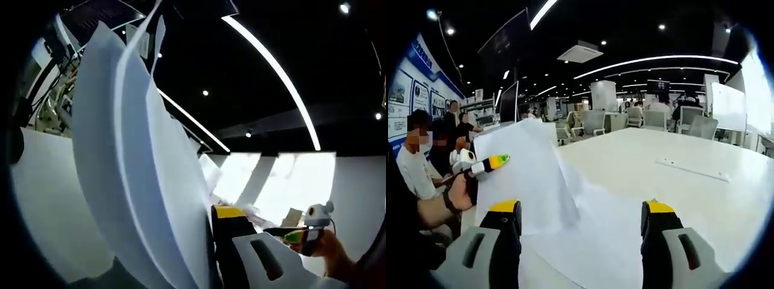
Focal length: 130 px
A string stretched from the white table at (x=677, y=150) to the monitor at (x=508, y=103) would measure 37.2 in.
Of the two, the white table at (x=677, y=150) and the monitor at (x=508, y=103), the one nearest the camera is the white table.
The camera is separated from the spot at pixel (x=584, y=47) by 93.5 in.
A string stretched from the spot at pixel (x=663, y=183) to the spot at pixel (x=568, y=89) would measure 211.0 in.
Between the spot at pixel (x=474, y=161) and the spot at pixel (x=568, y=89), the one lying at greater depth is the spot at pixel (x=568, y=89).
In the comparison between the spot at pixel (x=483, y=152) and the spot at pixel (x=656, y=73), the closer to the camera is the spot at pixel (x=483, y=152).
